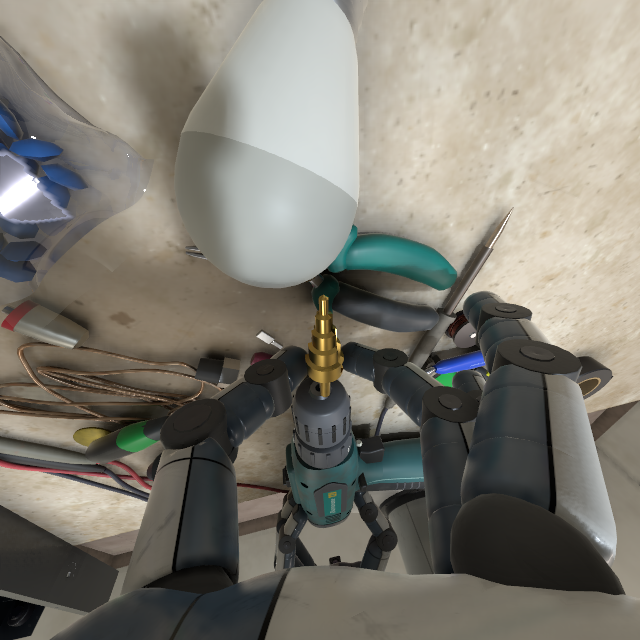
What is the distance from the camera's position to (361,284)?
0.148 metres

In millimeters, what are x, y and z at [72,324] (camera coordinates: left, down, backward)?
(129, 2, -126)

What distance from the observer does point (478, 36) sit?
0.092 metres

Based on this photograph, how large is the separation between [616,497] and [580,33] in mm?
3104

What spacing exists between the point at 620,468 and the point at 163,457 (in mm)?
3319

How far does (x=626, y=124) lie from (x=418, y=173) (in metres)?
0.108

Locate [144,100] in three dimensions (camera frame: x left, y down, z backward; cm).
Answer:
(6.3, -7.9, -8.7)

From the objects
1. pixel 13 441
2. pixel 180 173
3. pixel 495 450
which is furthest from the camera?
pixel 13 441

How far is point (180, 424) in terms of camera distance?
0.273 feet

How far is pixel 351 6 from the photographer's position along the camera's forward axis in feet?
0.213

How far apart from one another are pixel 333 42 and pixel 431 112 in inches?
2.52

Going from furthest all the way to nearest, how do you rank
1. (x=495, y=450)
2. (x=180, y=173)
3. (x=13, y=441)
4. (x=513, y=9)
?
(x=13, y=441) > (x=513, y=9) > (x=180, y=173) > (x=495, y=450)

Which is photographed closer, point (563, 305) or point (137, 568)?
point (137, 568)

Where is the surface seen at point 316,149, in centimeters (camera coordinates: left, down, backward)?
(0.1, -4.3, -6.0)

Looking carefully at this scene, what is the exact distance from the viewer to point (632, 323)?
0.220 metres

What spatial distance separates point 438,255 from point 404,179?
4.3 centimetres

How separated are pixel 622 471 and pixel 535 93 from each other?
3242 mm

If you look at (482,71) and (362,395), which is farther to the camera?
(362,395)

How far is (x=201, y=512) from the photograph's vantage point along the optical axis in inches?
2.29

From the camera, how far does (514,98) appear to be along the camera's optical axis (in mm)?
106

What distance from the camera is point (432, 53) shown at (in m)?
0.093

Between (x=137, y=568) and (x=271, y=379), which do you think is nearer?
(x=137, y=568)

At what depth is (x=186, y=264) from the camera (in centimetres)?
12.3
